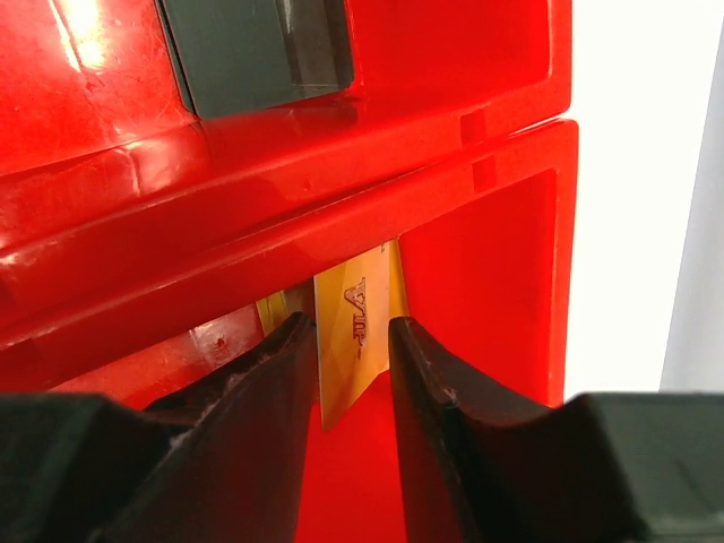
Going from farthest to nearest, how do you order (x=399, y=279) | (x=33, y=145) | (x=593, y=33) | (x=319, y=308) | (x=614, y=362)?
(x=614, y=362) → (x=593, y=33) → (x=399, y=279) → (x=319, y=308) → (x=33, y=145)

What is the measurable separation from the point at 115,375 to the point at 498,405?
4.76 inches

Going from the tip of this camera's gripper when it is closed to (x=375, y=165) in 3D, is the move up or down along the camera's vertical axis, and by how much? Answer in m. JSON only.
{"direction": "up", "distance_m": 0.038}

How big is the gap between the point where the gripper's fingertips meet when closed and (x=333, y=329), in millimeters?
7

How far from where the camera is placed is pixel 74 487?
0.03m

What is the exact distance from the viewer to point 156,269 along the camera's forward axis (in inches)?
2.63

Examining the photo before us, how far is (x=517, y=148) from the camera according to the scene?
99mm

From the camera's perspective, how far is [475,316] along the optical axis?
0.516 feet

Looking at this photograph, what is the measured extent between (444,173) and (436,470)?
0.06 m

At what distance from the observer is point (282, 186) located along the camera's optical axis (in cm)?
7.4

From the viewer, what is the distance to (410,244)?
0.17 meters

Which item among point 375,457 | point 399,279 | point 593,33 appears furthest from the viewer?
point 593,33

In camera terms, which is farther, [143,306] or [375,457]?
[375,457]

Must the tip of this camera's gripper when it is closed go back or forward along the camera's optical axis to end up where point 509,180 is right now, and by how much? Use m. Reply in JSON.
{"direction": "back", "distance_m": 0.048}

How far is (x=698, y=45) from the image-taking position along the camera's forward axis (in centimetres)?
28.3

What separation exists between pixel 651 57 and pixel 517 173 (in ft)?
0.76

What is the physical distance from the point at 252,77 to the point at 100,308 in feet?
0.31

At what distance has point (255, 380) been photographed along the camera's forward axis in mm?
87

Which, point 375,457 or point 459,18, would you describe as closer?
point 459,18

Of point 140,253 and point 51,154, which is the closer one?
point 140,253

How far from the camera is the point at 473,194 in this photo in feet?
0.31

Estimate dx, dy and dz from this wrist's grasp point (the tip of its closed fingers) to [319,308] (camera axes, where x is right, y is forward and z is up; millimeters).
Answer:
(-10, -7, 6)

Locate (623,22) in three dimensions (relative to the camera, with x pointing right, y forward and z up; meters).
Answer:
(0.142, 0.236, 0.132)

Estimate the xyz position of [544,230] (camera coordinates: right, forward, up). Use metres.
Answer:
(0.050, 0.119, 0.010)

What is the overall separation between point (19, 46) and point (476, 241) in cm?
13.1

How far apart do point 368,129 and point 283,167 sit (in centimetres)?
2.0

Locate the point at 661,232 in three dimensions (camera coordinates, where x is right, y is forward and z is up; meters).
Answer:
(0.226, 0.329, 0.027)
